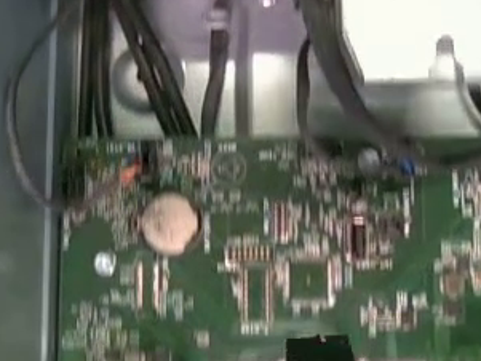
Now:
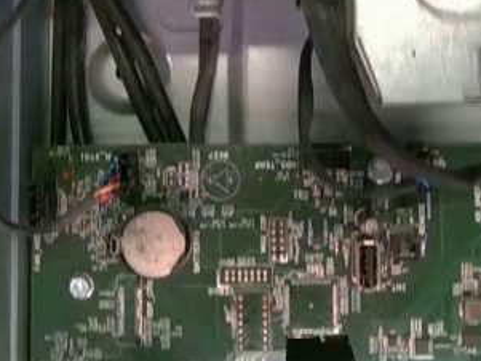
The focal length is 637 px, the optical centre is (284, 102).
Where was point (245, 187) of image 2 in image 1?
[250, 175]
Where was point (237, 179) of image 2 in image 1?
[243, 167]
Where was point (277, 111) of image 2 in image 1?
[278, 109]
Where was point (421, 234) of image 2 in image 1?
[405, 216]
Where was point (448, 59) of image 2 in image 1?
[417, 46]
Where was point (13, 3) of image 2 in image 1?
[50, 16]
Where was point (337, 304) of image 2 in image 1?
[332, 279]
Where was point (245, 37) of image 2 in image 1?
[250, 46]
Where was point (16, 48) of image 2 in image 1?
[52, 52]
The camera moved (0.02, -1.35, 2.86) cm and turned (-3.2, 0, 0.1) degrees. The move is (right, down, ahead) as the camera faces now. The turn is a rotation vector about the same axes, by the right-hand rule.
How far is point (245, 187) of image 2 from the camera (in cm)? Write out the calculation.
In image 1: (250, 175)
Lens distortion: small
Corrected for the turn = (250, 175) rotated by (3.2, 0, -0.1) degrees = (250, 139)
Disparity in y = 139 - 187 = -48 px
Pixels from centre = 139 - 102 = 37 px
Depth = (focal length * move down - pixels from centre * move ahead) / disparity = (637 * (-1.35) - 37 * 2.86) / (-48) = (-859.95 - 105.82) / (-48) = -965.77 / (-48) = 20.1 cm
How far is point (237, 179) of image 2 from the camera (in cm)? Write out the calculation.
In image 1: (243, 167)
Lens distortion: small
Corrected for the turn = (243, 167) rotated by (3.2, 0, -0.1) degrees = (243, 131)
Disparity in y = 131 - 179 = -48 px
Pixels from centre = 131 - 102 = 29 px
Depth = (focal length * move down - pixels from centre * move ahead) / disparity = (637 * (-1.35) - 29 * 2.86) / (-48) = (-859.95 - 82.94) / (-48) = -942.89 / (-48) = 19.6 cm
